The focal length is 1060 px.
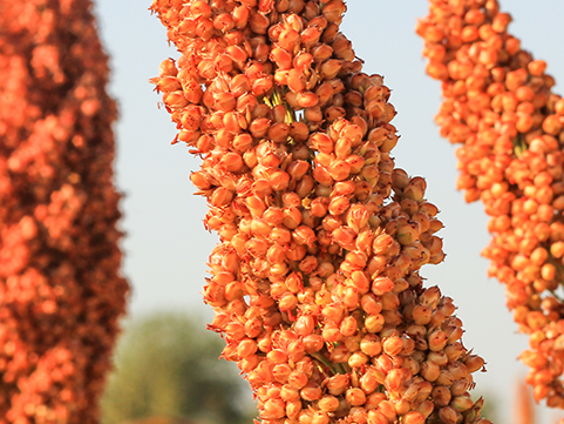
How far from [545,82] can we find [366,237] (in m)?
1.18

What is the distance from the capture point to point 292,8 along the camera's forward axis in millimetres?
2131

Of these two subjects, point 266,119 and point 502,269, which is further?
point 502,269

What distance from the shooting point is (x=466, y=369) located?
205cm

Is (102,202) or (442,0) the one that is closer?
(442,0)

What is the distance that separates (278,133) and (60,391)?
2397mm

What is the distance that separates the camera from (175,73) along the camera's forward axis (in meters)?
2.16

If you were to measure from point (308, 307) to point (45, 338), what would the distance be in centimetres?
240

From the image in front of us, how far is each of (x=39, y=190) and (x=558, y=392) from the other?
2.26 m

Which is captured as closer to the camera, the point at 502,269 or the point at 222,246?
the point at 222,246

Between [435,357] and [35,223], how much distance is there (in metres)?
2.55

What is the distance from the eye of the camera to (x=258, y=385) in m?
2.06

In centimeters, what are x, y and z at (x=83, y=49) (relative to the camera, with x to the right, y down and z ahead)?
(-83, -68, 450)

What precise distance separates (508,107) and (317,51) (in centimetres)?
98

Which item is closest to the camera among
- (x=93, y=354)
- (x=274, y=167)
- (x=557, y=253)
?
(x=274, y=167)

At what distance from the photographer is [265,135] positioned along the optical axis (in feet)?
6.74

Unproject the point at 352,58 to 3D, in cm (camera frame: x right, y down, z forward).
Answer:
(14, -31, 213)

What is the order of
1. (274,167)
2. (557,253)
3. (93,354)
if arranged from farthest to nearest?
(93,354), (557,253), (274,167)

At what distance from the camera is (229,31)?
6.94 feet

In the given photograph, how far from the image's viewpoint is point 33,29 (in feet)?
15.0

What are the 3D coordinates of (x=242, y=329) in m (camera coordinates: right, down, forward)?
(-0.08, 0.23, 2.06)

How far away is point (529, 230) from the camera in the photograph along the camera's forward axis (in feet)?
9.27

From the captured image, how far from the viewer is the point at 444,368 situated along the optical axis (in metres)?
2.03
